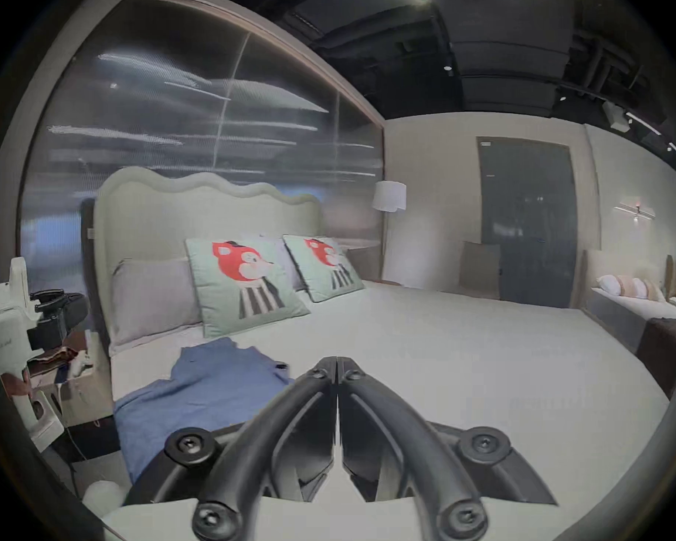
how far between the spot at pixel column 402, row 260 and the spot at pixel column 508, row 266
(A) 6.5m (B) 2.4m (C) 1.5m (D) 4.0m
C
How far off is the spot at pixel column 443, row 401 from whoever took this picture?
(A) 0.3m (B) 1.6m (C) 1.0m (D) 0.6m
A
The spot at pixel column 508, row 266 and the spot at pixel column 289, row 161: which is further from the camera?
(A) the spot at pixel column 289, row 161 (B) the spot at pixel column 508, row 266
B
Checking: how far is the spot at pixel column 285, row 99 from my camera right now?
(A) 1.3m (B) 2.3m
A
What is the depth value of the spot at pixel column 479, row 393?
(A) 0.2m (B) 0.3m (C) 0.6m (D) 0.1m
B
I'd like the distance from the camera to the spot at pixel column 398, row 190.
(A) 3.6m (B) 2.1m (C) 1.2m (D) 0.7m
B
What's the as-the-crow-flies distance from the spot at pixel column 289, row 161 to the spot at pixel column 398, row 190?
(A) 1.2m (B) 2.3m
A
